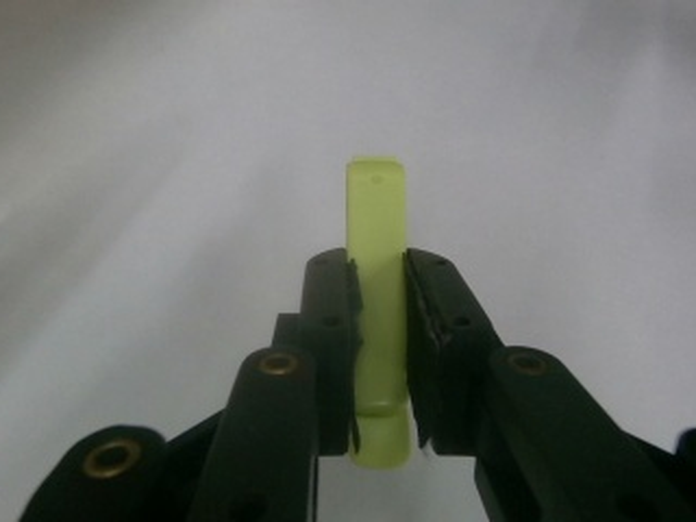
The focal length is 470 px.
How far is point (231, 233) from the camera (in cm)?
16.3
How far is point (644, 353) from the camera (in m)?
0.17
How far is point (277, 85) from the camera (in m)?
0.20
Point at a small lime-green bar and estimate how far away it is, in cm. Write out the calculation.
Location: (377, 316)
Opposite edges: (375, 157), (380, 468)
Size in pixels = sqrt((380 - 375)^2 + (468 - 157)^2) = 311 px
True size: about 5.8 cm
Depth = focal length * true size / size in pixels = 470 * 5.8 / 311 = 8.8 cm
